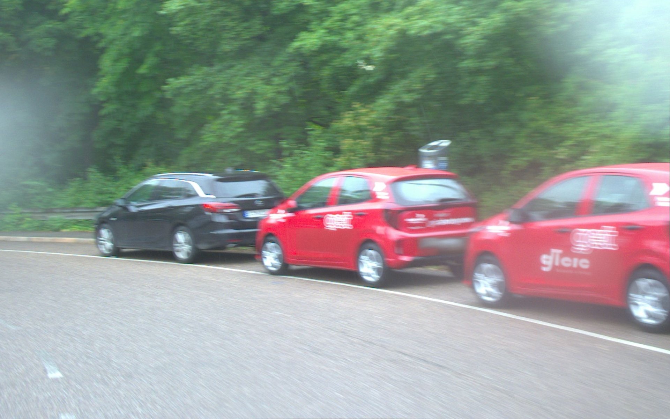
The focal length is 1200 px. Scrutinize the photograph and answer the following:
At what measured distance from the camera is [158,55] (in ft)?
112

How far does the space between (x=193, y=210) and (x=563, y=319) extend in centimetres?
887

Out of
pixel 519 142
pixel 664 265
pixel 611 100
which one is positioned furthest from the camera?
pixel 519 142

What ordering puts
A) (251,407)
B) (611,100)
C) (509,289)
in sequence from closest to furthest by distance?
1. (251,407)
2. (509,289)
3. (611,100)

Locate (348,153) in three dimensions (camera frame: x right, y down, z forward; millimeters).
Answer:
(336, -1075, 25184)

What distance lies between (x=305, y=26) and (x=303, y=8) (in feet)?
2.57

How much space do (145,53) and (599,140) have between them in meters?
16.1

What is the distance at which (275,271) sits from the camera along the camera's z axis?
56.8 ft

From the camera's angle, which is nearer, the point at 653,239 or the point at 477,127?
the point at 653,239

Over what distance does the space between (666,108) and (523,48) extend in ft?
24.2

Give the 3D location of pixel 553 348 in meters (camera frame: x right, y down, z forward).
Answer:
(1.85, 1.19, 10.00)

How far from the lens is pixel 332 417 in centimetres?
772

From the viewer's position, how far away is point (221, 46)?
26023 mm

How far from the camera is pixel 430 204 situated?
14.8 m

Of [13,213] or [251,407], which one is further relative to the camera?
[13,213]

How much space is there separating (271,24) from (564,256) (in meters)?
14.0

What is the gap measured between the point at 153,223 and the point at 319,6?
20.5 feet

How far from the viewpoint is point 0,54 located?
102 feet

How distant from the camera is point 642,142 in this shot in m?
15.5

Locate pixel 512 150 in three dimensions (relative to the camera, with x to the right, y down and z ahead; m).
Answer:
(3.04, -0.92, 20.23)

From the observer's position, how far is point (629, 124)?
1720 centimetres

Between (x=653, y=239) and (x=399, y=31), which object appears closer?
(x=653, y=239)

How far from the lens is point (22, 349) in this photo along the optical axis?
434 inches
